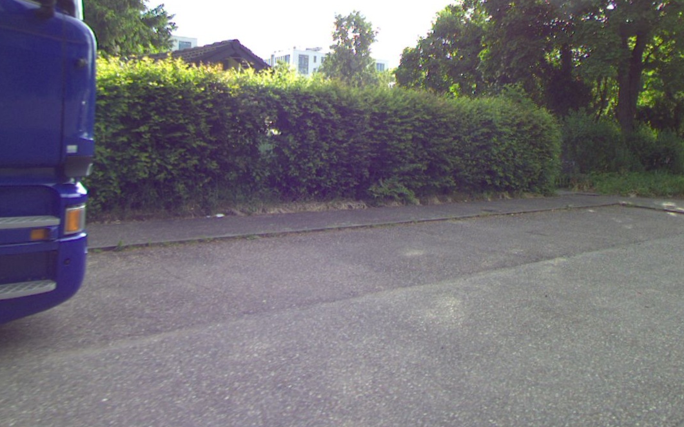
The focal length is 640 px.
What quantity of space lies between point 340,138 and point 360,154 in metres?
0.67

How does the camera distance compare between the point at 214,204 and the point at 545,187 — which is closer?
the point at 214,204

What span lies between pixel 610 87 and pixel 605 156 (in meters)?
5.74

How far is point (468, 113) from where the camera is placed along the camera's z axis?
46.8 ft

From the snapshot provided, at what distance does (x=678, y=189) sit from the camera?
61.6 feet

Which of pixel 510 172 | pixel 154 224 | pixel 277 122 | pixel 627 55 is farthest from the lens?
pixel 627 55

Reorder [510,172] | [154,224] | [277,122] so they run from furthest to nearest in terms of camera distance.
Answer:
[510,172], [277,122], [154,224]

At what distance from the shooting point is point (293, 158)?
11.0 meters

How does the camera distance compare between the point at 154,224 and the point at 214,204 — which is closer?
the point at 154,224

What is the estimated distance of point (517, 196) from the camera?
15.7 m

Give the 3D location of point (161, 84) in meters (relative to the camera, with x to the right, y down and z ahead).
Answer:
(-2.61, -1.79, 8.96)

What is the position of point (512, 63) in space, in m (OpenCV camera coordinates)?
(6.23, -5.34, 23.70)

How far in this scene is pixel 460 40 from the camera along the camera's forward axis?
28060mm

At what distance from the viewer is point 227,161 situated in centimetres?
993

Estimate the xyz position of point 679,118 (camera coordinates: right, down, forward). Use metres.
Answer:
(11.58, -3.22, 22.92)

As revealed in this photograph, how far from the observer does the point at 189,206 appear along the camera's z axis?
9432 mm

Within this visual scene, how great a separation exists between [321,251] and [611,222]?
8011 mm

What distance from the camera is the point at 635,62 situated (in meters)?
21.8

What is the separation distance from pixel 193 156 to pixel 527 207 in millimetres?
7104

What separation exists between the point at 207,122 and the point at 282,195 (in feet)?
6.76

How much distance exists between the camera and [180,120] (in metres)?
8.95

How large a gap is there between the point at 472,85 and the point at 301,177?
61.8 feet

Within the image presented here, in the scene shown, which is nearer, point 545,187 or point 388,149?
point 388,149
